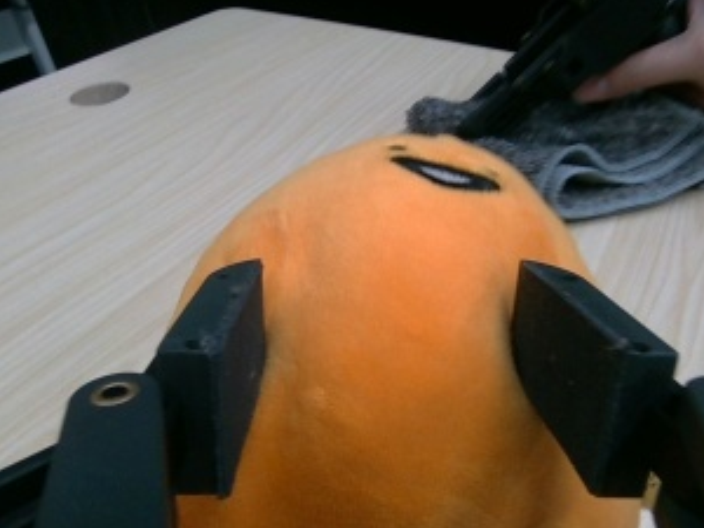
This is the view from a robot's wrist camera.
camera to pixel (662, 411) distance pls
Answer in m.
0.068 metres
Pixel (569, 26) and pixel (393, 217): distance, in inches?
10.2 inches
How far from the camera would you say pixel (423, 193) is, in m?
0.106 metres
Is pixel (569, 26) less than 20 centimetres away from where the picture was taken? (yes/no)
no
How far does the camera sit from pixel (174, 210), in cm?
29.8 centimetres
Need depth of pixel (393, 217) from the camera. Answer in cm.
10.0 centimetres
